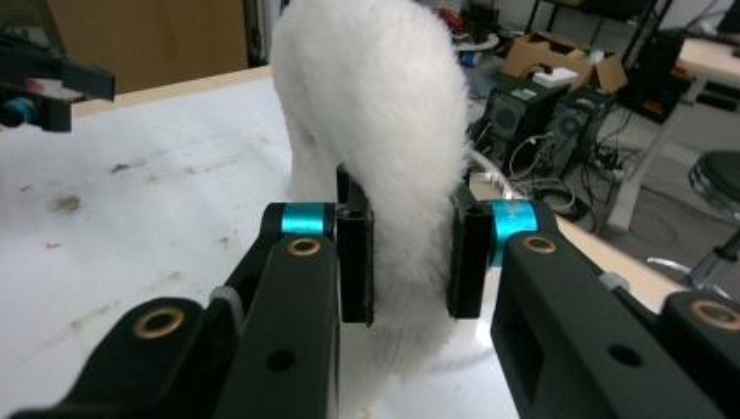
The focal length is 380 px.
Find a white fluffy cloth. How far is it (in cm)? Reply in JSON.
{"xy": [370, 88], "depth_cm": 9.1}
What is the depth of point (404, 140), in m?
0.091
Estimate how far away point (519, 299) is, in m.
0.071
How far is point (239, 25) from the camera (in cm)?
207.2
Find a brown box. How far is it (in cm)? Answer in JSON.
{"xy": [545, 48], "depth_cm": 239.6}
